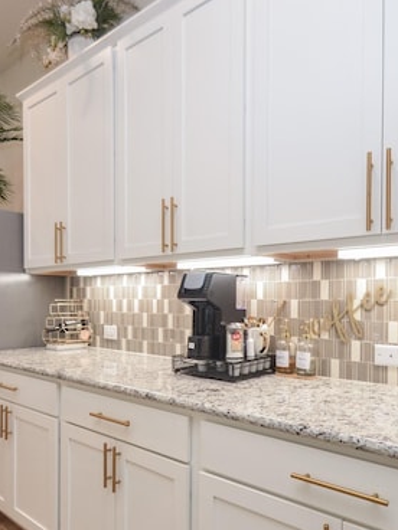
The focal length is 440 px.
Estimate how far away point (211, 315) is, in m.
1.76
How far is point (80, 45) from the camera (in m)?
2.34
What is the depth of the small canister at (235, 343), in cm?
168.7
